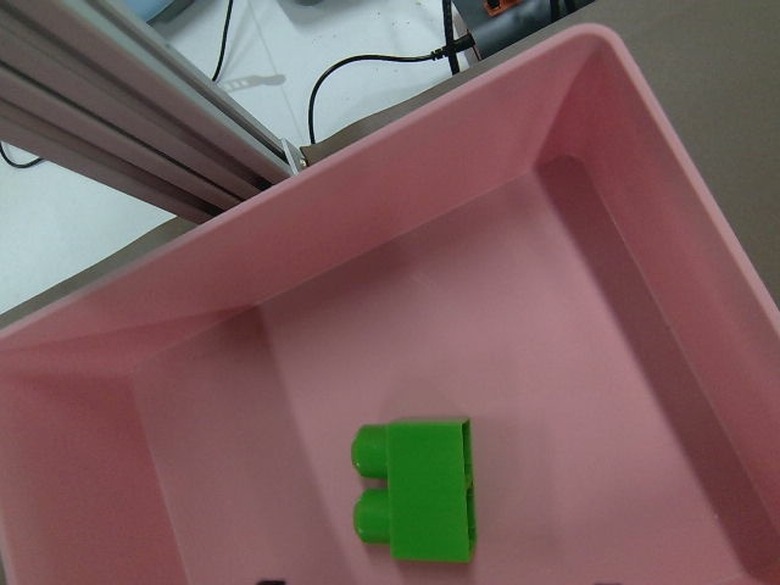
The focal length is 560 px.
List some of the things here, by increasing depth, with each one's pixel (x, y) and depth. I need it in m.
1. green toy block: [425, 510], 0.265 m
2. pink plastic bin: [533, 251], 0.300 m
3. black cable: [464, 43], 0.417 m

